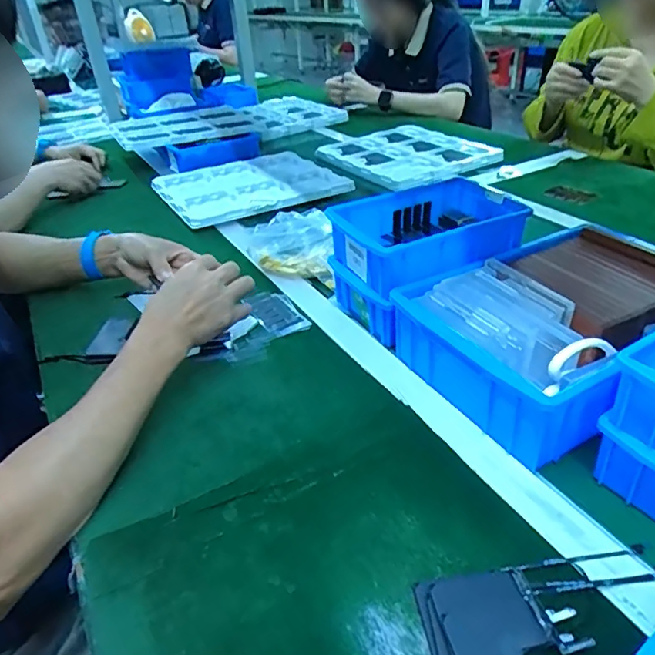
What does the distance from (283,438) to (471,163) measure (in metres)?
0.842

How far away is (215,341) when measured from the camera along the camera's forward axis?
1.975ft

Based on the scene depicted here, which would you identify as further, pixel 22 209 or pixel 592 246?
pixel 22 209

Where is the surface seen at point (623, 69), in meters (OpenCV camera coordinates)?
(0.570, -0.498, 1.009)

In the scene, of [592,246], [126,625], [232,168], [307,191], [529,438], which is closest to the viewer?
[126,625]

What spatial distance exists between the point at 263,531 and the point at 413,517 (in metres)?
0.114

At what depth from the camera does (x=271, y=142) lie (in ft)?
4.698

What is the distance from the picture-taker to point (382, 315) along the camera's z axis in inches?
22.34

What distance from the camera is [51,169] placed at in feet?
3.318

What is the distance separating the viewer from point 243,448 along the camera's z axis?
1.524 feet

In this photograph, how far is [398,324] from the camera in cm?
54.1

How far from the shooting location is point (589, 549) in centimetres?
36.7

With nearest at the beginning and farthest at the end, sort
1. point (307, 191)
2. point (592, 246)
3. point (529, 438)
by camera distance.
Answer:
point (529, 438), point (592, 246), point (307, 191)

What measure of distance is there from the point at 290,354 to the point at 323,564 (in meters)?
0.265

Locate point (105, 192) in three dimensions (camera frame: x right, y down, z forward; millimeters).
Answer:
(-489, -297, 1150)

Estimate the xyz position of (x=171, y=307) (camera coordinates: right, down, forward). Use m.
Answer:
(-0.149, -0.019, 0.498)

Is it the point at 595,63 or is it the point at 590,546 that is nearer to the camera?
the point at 590,546

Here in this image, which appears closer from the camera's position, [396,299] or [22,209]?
[396,299]

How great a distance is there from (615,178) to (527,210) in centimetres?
60.2

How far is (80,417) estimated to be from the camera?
42.0 cm

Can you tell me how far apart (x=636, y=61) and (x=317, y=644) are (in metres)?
1.144

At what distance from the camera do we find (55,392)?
0.598 meters

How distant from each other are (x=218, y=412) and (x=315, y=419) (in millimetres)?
96
